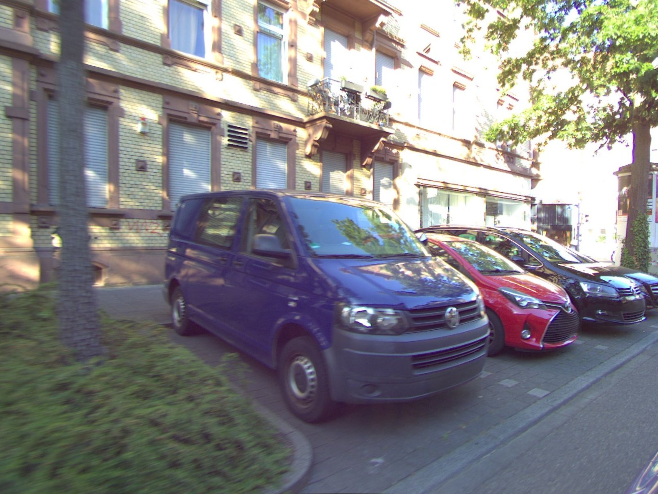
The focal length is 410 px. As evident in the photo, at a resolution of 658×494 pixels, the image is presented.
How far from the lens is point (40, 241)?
27.2 ft

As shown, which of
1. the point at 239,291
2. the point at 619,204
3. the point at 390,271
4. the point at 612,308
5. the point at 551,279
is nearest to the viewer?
the point at 390,271

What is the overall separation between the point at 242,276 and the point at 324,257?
1186mm

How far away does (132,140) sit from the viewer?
30.4 feet

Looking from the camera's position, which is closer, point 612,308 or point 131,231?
point 612,308

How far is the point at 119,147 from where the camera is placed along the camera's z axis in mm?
9113

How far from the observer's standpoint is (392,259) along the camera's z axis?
3.54 meters

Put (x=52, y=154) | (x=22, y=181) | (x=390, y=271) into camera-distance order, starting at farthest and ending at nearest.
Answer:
(x=52, y=154), (x=22, y=181), (x=390, y=271)

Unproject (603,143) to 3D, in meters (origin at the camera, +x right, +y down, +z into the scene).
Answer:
(9.14, -3.33, 13.19)

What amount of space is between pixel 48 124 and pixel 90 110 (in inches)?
287

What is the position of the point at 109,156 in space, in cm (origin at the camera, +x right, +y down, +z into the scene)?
(-474, -189, 902)

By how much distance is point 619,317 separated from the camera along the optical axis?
19.7 feet

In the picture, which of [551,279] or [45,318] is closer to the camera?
[45,318]

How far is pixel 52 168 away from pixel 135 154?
158 centimetres

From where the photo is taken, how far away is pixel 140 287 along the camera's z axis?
878 centimetres

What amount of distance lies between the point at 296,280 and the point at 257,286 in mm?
630

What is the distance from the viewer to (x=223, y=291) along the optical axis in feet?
14.6

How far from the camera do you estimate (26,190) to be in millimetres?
7957

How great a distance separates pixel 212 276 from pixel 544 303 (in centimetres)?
402

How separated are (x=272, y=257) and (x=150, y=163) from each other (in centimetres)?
703

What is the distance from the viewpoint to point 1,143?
7.73 meters

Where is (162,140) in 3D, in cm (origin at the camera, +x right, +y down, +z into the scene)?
(-387, -238, 967)

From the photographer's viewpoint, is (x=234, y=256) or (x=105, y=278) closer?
(x=234, y=256)
